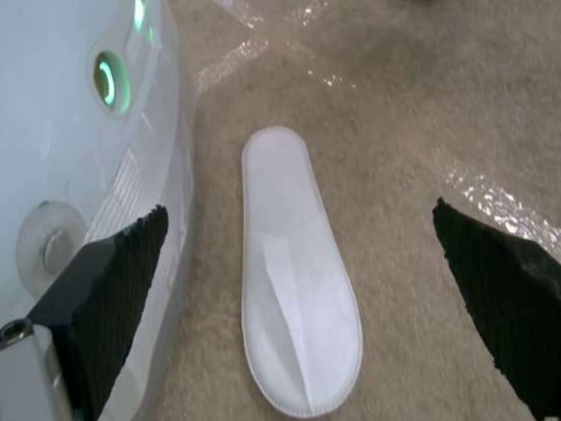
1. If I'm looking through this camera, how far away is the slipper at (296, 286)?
Roughly 31.7 centimeters.
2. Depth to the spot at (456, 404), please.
Roughly 27.1 centimeters.
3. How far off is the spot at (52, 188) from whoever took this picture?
Roughly 15.3 centimeters.
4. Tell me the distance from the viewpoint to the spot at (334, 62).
Roughly 51.9 centimeters.
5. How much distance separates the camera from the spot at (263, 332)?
Roughly 30.2 centimeters.
